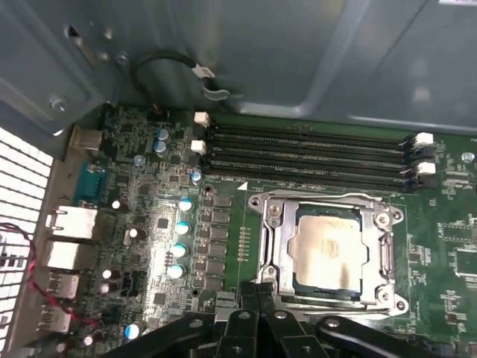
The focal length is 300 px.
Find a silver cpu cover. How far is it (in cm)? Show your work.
Position in the image: (323, 251)
Edge pixels: (260, 251), (393, 257)
Size in pixels = sqrt((393 - 260)**2 + (257 - 251)**2) = 133 px
Physical size ~ 8.2 cm
Depth = focal length * physical size / size in pixels = 300 * 8.2 / 133 = 18.5 cm
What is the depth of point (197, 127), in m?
0.19
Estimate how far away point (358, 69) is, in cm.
15.7
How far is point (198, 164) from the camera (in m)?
0.18
